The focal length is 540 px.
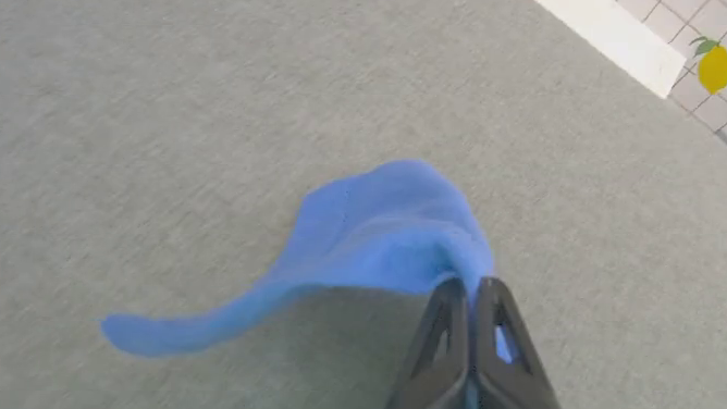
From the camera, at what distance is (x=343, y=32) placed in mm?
263

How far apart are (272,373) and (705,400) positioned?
0.564 feet

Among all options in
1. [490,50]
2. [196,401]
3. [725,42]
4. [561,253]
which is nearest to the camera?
[196,401]

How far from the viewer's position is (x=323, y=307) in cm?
18.2

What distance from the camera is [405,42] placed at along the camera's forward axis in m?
0.269

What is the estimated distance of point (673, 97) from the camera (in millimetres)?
772

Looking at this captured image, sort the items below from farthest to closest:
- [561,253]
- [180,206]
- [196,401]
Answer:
[561,253]
[180,206]
[196,401]

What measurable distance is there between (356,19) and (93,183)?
143 mm

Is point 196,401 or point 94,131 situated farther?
point 94,131

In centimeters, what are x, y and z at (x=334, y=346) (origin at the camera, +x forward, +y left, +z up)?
(17.6, 1.0, -4.7)

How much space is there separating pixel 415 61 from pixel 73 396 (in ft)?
0.637

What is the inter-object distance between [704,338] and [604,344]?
0.181 ft

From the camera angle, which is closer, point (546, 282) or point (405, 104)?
point (546, 282)

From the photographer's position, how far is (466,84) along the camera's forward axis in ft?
0.861

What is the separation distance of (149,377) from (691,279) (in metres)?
0.225

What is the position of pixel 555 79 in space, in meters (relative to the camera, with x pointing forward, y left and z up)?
(0.284, -0.104, 0.069)

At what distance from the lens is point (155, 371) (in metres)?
0.163

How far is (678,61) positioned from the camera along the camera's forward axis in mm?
720

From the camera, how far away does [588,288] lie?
0.209 metres

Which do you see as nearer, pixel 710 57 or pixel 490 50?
pixel 490 50

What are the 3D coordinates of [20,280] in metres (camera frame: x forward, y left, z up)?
(0.172, 0.101, -0.023)

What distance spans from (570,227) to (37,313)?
19.6 cm

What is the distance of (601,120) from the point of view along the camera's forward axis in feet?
0.902
